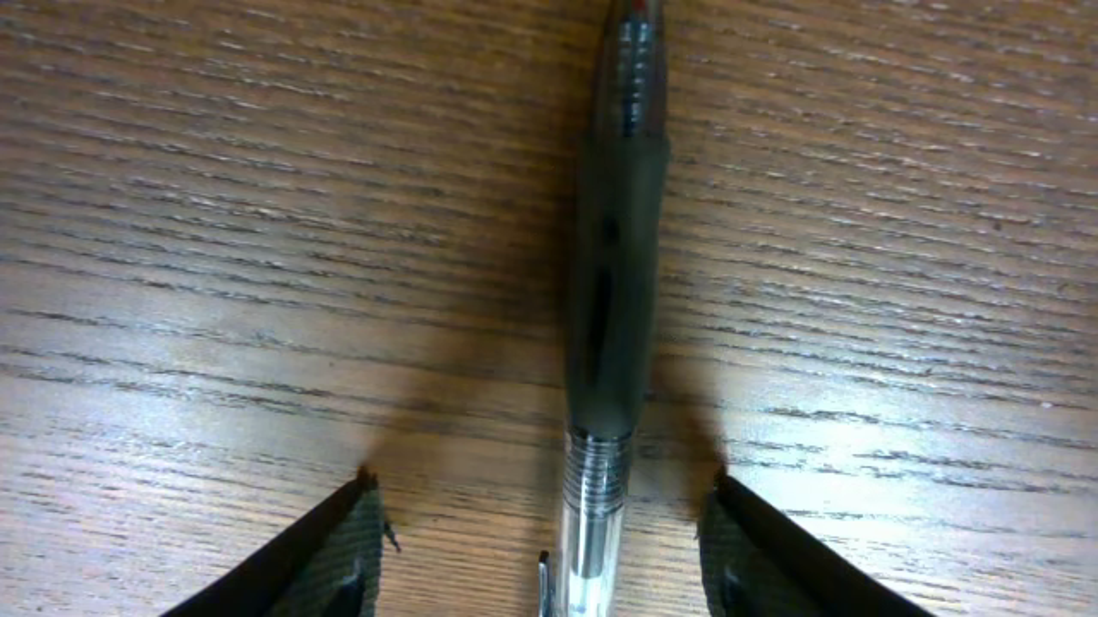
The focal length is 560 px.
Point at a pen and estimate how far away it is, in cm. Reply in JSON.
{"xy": [623, 151], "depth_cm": 6.5}
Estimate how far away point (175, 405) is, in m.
0.087
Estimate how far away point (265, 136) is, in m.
0.071
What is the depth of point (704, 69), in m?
0.067
